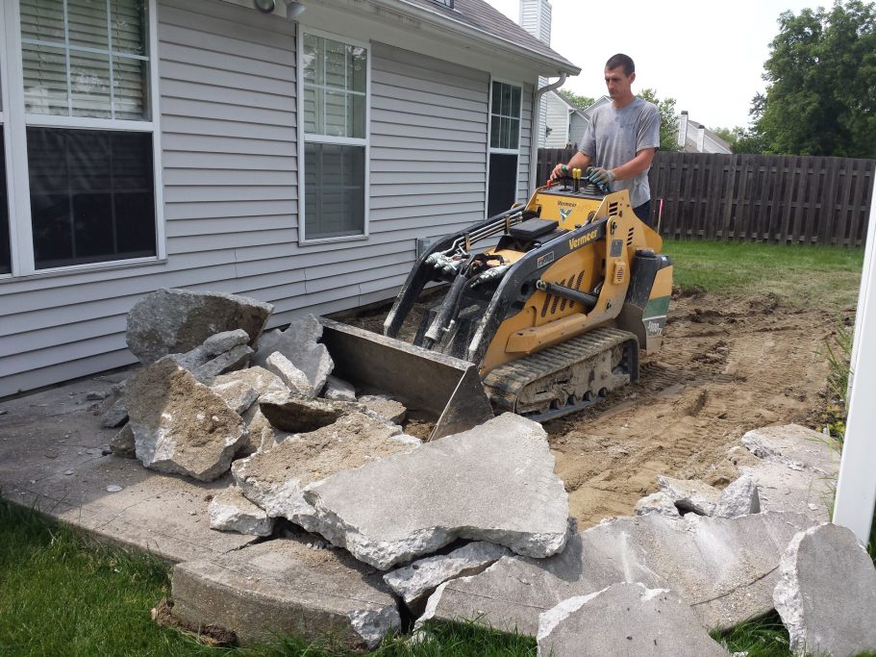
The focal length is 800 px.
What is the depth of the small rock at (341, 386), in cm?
508.2
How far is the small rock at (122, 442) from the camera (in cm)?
429.7
